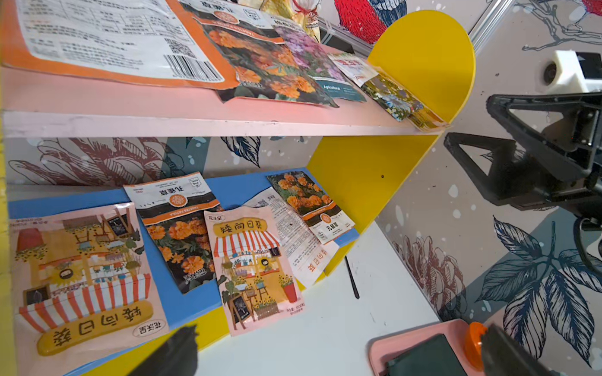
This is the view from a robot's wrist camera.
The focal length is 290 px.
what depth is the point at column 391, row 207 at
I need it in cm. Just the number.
97.9
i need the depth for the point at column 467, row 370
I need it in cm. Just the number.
66.1
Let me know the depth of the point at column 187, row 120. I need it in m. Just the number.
0.168
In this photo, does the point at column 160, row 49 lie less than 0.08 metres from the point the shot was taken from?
No.
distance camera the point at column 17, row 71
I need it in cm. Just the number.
13.5
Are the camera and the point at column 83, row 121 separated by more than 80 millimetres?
Yes.
